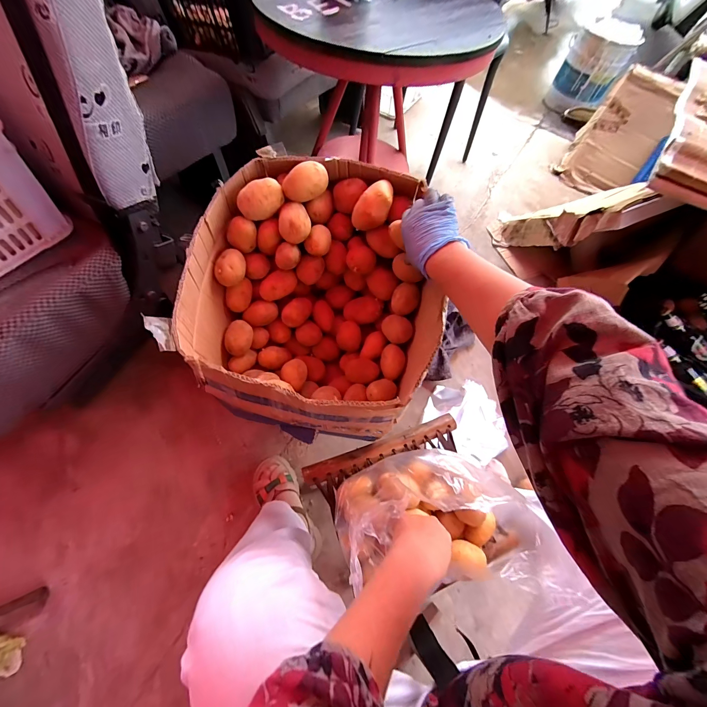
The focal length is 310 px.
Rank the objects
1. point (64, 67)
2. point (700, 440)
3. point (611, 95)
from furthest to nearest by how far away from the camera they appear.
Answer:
point (611, 95)
point (64, 67)
point (700, 440)

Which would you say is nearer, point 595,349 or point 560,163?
point 595,349

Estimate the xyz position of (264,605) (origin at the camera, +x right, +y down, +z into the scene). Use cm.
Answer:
(-9.0, 25.6, 31.1)

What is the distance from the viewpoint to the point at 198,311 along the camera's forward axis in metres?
0.475

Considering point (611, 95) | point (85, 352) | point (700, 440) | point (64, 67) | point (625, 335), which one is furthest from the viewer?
point (611, 95)

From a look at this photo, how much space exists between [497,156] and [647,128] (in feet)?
1.669

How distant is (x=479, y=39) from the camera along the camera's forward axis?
0.591 meters

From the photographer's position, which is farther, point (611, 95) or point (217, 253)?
point (611, 95)

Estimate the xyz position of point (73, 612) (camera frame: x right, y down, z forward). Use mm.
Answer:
(-657, 607, 718)

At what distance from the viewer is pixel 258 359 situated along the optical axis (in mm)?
575

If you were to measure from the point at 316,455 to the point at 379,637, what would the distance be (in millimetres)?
581

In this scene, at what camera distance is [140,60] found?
730mm

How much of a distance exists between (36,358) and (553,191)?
172.5 centimetres

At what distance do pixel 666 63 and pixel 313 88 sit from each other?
148.4 centimetres

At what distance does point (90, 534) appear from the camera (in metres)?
0.776

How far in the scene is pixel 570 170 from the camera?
1.299 m

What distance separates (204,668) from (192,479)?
622 mm

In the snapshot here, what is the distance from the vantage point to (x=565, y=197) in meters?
1.270

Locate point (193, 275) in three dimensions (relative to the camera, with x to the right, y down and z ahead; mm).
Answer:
(-239, -116, 458)

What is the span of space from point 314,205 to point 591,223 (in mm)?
855

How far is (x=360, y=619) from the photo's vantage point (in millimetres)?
298

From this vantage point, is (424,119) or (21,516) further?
(424,119)

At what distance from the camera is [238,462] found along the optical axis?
0.827 metres
